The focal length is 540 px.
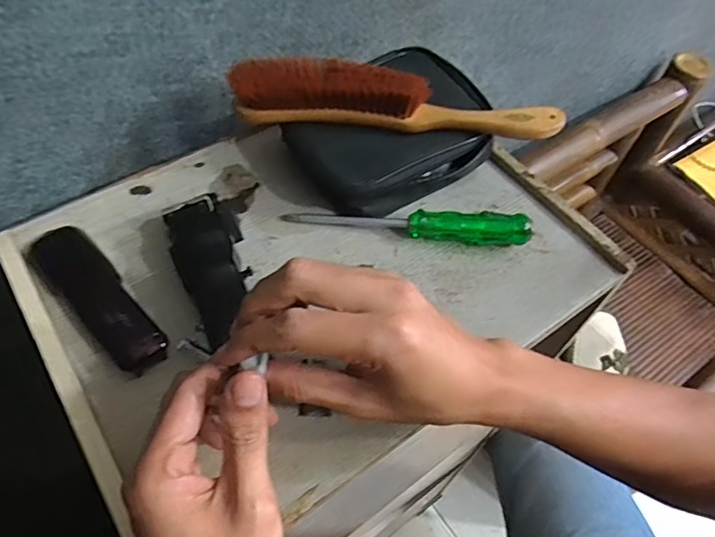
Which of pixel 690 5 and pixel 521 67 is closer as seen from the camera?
pixel 521 67

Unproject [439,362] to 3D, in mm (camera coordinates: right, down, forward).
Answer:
(41, 47, 268)

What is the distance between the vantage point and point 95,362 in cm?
36.3

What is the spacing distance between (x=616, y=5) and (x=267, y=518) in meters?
0.879

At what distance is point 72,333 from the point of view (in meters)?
0.375

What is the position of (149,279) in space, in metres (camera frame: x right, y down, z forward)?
(-0.156, 0.008, 0.403)

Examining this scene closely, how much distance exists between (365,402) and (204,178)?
10.35 inches

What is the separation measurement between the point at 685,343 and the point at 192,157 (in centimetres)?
101.5

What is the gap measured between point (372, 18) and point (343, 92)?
0.588ft

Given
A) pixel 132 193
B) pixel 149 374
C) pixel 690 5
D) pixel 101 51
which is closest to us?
pixel 149 374

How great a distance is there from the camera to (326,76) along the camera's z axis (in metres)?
0.414

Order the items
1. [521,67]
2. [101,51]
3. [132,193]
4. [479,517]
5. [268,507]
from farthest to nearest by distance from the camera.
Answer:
[479,517] → [521,67] → [132,193] → [101,51] → [268,507]

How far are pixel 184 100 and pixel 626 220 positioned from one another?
1067 millimetres

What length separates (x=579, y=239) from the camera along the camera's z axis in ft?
1.430

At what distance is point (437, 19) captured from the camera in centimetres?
60.1

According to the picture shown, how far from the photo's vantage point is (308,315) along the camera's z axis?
0.840 feet

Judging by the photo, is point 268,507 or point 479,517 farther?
point 479,517

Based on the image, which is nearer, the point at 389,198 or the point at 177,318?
the point at 177,318

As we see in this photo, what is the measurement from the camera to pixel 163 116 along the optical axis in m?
0.470

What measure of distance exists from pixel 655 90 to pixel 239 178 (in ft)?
2.971

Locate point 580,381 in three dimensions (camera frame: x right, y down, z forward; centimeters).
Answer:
(14.3, 7.2, 34.3)

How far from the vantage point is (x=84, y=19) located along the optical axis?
0.378 meters

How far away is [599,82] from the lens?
37.24 inches
